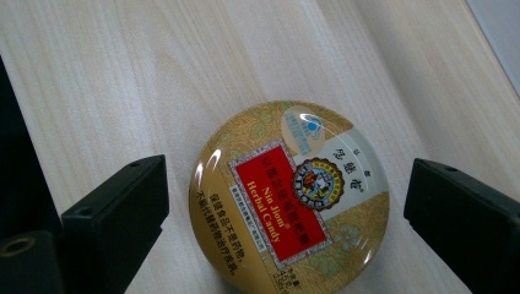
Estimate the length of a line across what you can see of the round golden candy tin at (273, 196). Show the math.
Physical span ≈ 6.9 cm
Edges: (189, 196), (386, 196)
Apparent span = 386 - 189 = 197 px
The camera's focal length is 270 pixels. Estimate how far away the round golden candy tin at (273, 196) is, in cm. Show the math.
Depth = focal length * physical span / apparent span = 270 * 6.9 / 197 = 9.5 cm
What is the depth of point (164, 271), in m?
0.11
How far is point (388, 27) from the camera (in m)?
0.12
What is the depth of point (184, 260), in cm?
11.3
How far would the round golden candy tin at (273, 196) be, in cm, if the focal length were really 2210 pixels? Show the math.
Depth = focal length * physical span / apparent span = 2210 * 6.9 / 197 = 77.4 cm
